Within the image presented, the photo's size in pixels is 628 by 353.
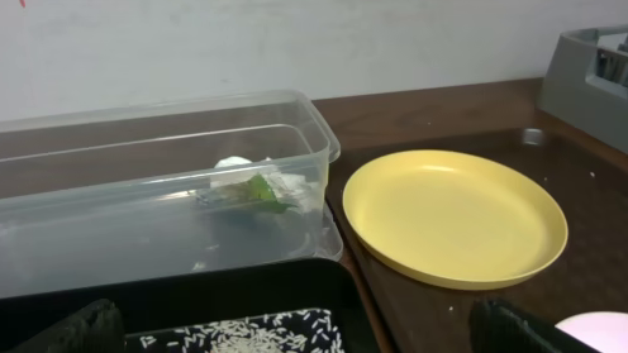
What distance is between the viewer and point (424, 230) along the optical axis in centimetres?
36.0

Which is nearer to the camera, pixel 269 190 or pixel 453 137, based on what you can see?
pixel 269 190

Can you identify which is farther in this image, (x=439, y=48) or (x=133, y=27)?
(x=439, y=48)

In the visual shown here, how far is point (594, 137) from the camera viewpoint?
0.513 metres

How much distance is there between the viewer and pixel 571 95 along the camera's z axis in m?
0.536

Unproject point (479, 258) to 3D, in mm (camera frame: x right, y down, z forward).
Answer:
(131, 65, 332)

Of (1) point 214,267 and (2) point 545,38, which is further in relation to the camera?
(2) point 545,38

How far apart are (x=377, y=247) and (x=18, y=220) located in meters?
0.256

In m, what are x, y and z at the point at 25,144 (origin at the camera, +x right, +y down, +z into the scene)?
(-0.245, -0.027, 0.335)

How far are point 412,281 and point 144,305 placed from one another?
191 mm

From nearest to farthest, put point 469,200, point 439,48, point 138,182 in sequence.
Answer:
point 138,182 → point 469,200 → point 439,48

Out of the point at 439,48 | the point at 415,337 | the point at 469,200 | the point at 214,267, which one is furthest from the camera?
the point at 439,48

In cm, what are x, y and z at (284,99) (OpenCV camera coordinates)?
(-2.7, -6.8, 36.2)

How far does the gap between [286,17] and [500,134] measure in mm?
308

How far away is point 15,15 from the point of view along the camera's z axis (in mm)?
472

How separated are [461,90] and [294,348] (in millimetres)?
511

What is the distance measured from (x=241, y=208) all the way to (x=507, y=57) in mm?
549

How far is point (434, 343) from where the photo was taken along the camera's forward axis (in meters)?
0.269

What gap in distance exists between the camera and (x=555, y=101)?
56.1 centimetres

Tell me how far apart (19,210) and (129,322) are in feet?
0.322

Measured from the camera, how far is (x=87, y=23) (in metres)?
0.494

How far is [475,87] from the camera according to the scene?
64.8cm

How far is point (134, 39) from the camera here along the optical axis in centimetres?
51.6
